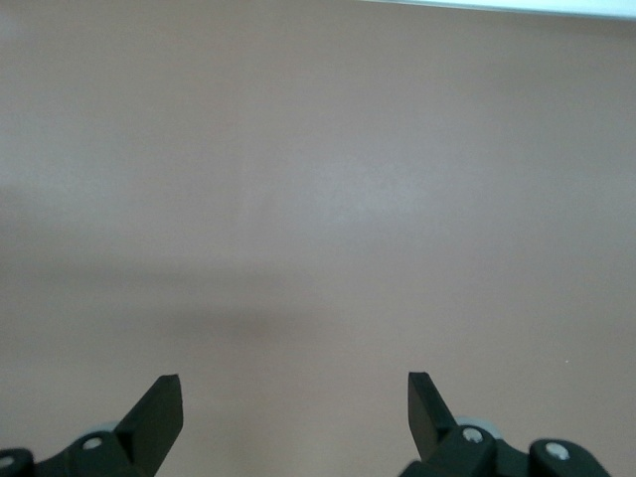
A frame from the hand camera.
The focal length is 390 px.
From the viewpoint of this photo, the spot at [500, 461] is 9.9 centimeters away.
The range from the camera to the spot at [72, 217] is 63.1 centimeters.
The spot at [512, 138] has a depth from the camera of 63.1 centimeters.
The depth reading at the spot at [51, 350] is 64.7 centimeters.
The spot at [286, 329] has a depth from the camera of 64.8 centimeters.
